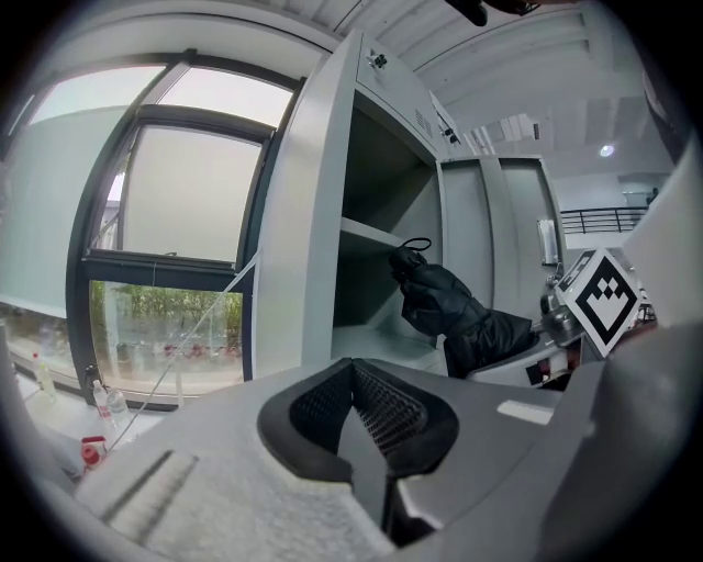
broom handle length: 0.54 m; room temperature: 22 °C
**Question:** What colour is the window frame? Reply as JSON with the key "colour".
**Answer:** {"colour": "black"}

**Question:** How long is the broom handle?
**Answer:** 0.54 m

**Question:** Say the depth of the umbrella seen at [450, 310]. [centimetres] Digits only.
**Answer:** 16.4

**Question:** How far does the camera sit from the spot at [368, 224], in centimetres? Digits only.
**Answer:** 52.7

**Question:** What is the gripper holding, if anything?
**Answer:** Nothing, it's empty.

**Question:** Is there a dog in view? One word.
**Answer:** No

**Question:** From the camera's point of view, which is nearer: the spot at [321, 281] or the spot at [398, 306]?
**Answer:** spot at [321, 281]

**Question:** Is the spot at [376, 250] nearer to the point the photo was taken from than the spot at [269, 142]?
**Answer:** Yes.

